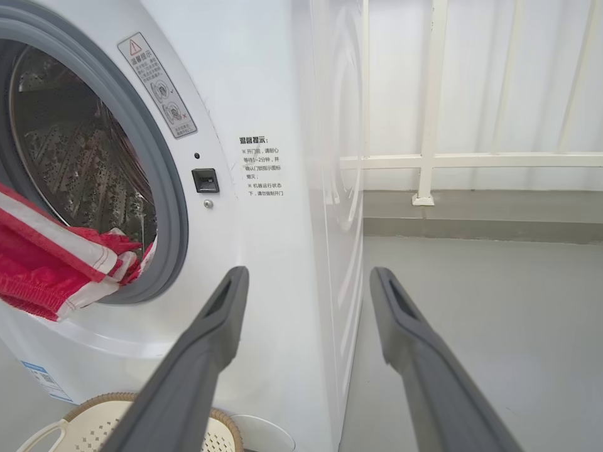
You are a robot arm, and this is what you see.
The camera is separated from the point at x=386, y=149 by 1.26 m.
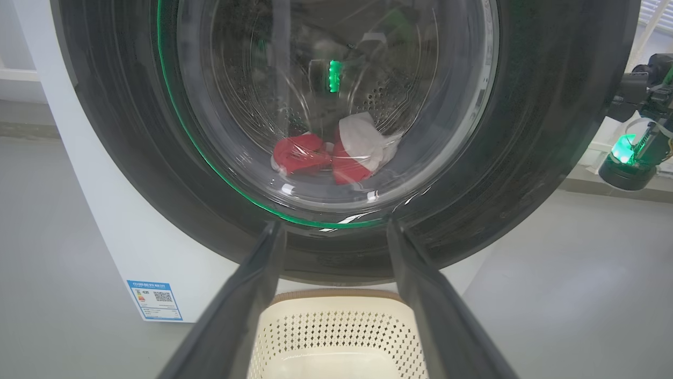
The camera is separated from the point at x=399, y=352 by 0.45 m.
